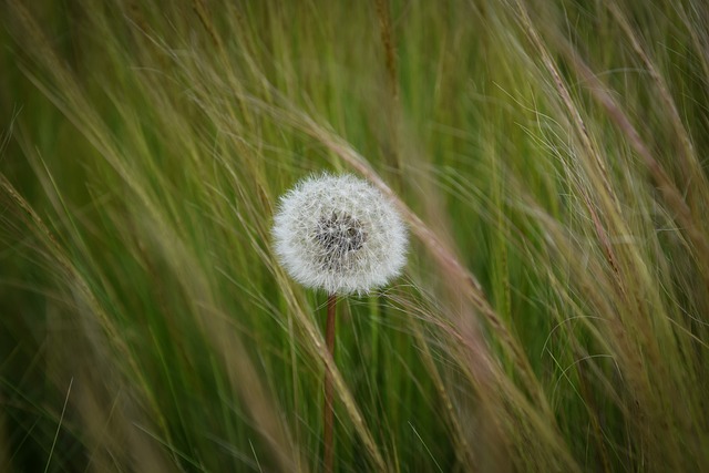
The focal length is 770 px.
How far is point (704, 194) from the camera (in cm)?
24.9
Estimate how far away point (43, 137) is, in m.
0.338
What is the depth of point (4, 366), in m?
0.285
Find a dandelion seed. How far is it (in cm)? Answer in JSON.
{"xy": [339, 235], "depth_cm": 24.9}
